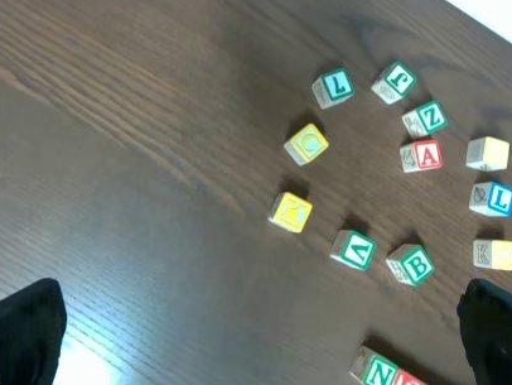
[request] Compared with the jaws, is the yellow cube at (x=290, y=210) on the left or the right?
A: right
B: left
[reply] A
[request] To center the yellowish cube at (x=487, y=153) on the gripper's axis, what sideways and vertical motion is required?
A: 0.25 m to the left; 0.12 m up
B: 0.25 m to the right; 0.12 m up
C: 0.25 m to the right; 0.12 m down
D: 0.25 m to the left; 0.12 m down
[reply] C
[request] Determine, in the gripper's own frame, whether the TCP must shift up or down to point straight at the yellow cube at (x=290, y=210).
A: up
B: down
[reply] B
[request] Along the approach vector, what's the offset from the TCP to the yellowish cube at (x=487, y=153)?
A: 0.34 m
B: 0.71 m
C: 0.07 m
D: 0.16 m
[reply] A
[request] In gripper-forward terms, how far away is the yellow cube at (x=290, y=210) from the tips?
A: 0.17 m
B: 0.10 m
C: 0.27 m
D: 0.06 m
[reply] C
